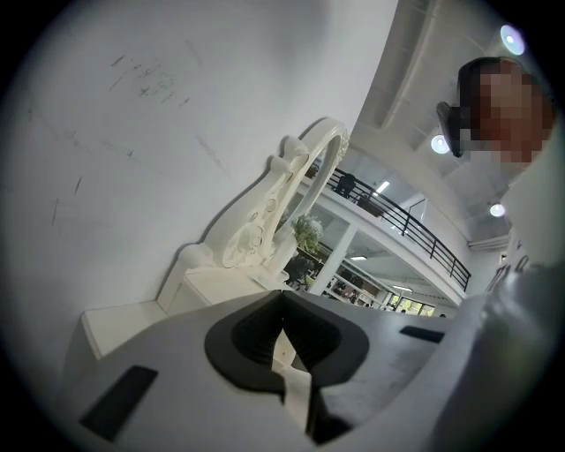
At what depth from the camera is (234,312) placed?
69mm

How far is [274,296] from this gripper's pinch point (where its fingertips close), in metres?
0.022

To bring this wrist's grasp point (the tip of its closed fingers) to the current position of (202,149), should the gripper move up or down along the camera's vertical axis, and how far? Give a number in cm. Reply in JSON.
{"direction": "up", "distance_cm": 14.3}

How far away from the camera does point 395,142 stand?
3.330 meters

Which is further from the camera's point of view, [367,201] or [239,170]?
[367,201]

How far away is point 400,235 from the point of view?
9.001 ft

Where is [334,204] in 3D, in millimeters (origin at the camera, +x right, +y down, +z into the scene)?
(1317, -556, 3205)

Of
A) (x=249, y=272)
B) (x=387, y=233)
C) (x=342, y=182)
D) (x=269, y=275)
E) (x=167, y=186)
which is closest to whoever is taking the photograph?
(x=167, y=186)

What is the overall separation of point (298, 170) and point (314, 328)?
289 millimetres

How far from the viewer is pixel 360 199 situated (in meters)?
3.402

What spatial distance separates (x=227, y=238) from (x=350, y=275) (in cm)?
344.8

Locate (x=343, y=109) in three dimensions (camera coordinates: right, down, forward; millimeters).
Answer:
(284, -540, 461)

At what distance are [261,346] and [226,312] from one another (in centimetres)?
3.3

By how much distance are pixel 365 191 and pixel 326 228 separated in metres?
1.748

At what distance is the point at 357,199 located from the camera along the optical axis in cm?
318.1

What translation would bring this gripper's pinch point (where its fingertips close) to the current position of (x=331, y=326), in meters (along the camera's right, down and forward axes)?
(0.018, -0.002, -0.053)

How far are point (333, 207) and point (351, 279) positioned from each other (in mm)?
1845

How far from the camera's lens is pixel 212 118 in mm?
114

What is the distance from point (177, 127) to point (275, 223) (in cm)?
29.5

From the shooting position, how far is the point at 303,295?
93 millimetres

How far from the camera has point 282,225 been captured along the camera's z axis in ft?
2.054

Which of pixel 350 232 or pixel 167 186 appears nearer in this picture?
pixel 167 186

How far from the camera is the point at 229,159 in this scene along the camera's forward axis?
0.567 feet

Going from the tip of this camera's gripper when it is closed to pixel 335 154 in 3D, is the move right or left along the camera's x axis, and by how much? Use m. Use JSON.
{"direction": "right", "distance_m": 0.272}

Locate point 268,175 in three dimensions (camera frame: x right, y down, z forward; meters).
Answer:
(-0.027, -0.105, 0.263)

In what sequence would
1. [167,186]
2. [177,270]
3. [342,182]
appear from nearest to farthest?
[167,186], [177,270], [342,182]

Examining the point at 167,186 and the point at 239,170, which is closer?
the point at 167,186
